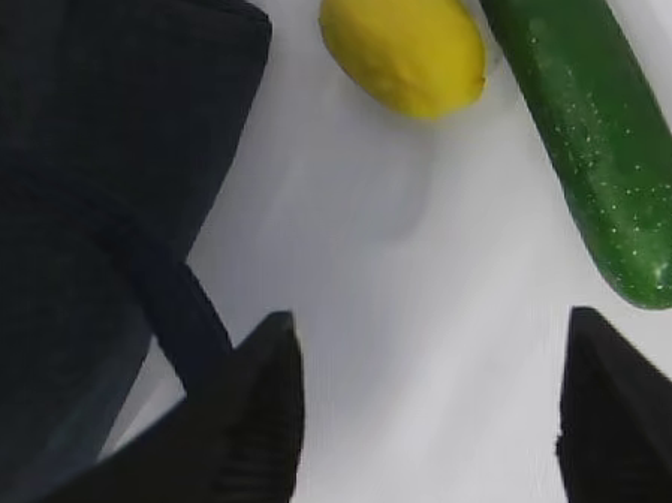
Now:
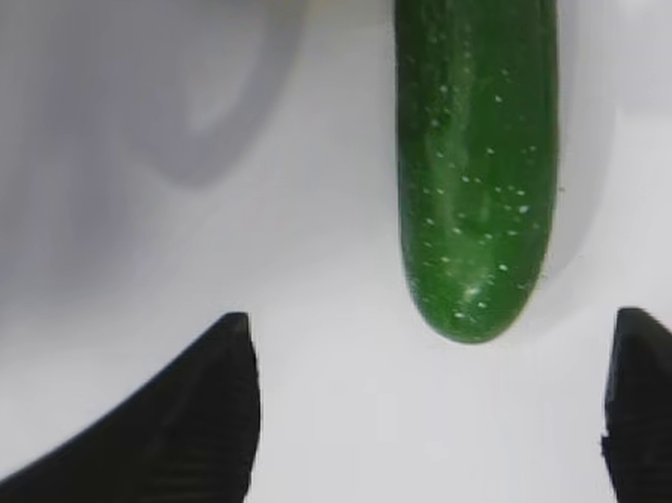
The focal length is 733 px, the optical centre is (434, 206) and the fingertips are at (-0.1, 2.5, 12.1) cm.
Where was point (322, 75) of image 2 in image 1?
[487, 169]
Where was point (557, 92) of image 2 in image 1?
[658, 112]
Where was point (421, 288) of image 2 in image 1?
[625, 279]
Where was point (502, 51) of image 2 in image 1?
[616, 100]
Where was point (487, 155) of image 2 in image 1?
[636, 170]
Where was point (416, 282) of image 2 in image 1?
[620, 276]
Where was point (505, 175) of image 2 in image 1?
[654, 179]
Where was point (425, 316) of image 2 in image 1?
[632, 298]
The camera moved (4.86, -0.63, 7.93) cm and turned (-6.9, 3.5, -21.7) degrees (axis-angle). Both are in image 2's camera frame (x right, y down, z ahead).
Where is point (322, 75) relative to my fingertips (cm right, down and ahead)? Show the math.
In image 1: (487, 169)
Lens distortion: small
Corrected for the turn = (487, 169) rotated by (6.9, -3.5, 21.7) degrees = (470, 96)
Shift in x = 470 − 322 = 148 px
Pixels from centre = 470 − 434 = 36 px
Depth = (focal length × move right − pixels from centre × move ahead) ÷ shift = (733 × 4.86 − 36 × 7.93) ÷ 148 = (3562.38 − 285.48) ÷ 148 = 3276.9 ÷ 148 = 22.1 cm
Right of the camera = (x − centre x) × depth ÷ focal length = (322 − 434) × 22.1 ÷ 733 = -3.4 cm
Down from the camera = (y − centre y) × depth ÷ focal length = (75 − 206) × 22.1 ÷ 733 = -3.9 cm
From the fingertips = (right, down, depth) − fingertips = (-3.4, -3.9, 22.1) − (-0.1, 2.5, 12.1) = (-3.3, -6.4, 10.0) cm
Would the fingertips close on that exact spot? no
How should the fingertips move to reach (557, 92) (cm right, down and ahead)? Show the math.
In image 1: (658, 112)
Lens distortion: small
Corrected for the turn = (658, 112) rotated by (6.9, -3.5, 21.7) degrees = (649, 107)
Shift in x = 649 − 557 = 92 px
Pixels from centre = 649 − 434 = 215 px
Depth = (focal length × move right − pixels from centre × move ahead) ÷ shift = (733 × 4.86 − 215 × 7.93) ÷ 92 = (3562.38 − 1704.95) ÷ 92 = 1857.43 ÷ 92 = 20.2 cm
Right of the camera = (x − centre x) × depth ÷ focal length = (557 − 434) × 20.2 ÷ 733 = 3.4 cm
Down from the camera = (y − centre y) × depth ÷ focal length = (92 − 206) × 20.2 ÷ 733 = -3.1 cm
From the fingertips = (right, down, depth) − fingertips = (3.4, -3.1, 20.2) − (-0.1, 2.5, 12.1) = (3.5, -5.6, 8.1) cm
Would the fingertips close on that exact spot? no
